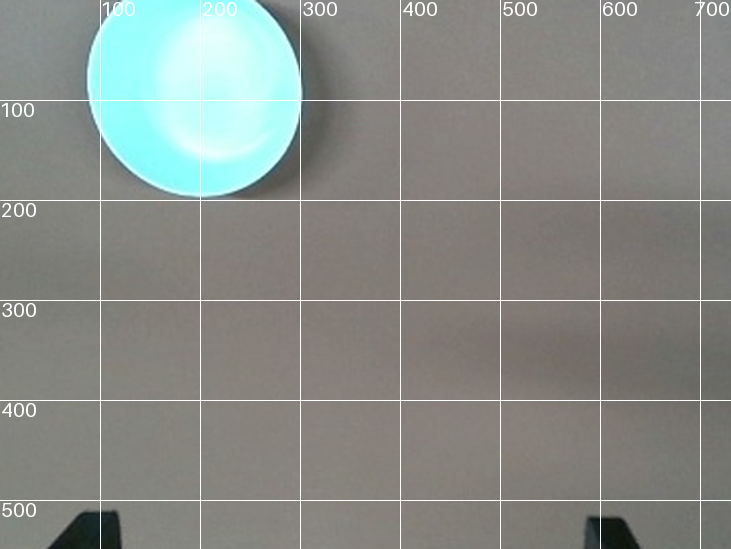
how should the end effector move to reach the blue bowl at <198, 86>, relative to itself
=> 115 millimeters to the left, 119 millimeters up and 323 millimeters forward.
